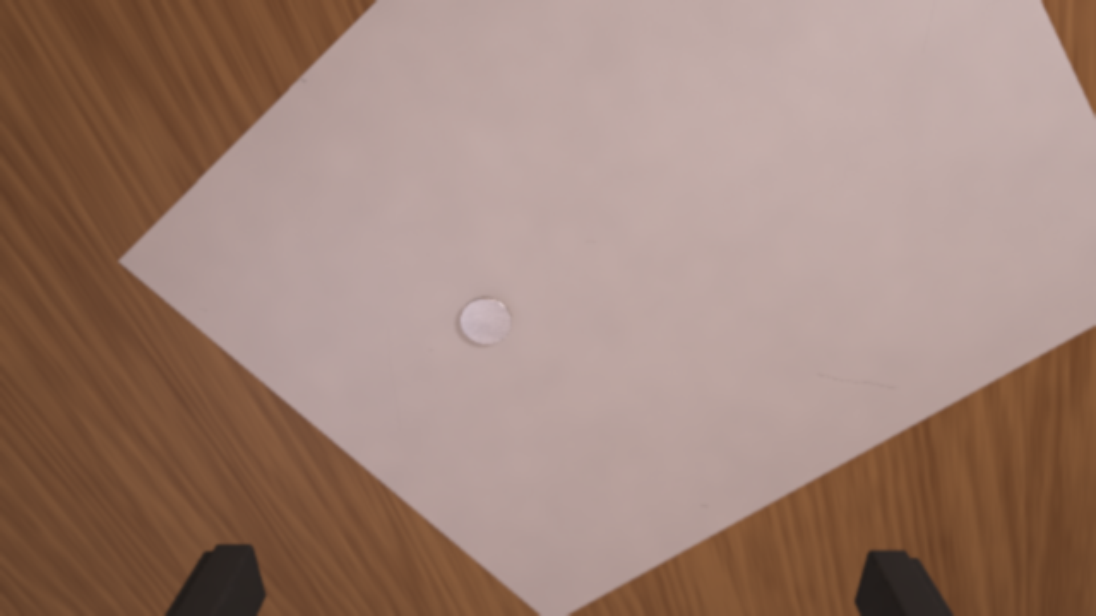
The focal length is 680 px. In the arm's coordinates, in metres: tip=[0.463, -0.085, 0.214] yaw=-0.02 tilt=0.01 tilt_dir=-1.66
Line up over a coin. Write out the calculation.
Coin: pixel (487, 320)
Spot straight below the gripper: (559, 207)
Gap right in the image ~ -0.032 m
Gap up in the image ~ -0.052 m
Image right, in the arm's axes = (cos(yaw), sin(yaw)) = (cos(-0.02), sin(-0.02)) = (1.000, -0.020)
Image up, in the arm's axes = (-sin(yaw), cos(yaw)) = (0.020, 1.000)
Move = gap right * image right + gap up * image up = -0.032 * (1.000, -0.020) + (-0.052) * (0.020, 1.000) = (-0.033, -0.051) m
Goal = tip + move = (0.463, -0.085) + (-0.033, -0.051) = (0.430, -0.136) m
Distance to move = sqrt((-0.033)**2 + (-0.051)**2) = 0.061 m
Already lined up (within 0.02 m)? 0.061 >= 0.02, so no
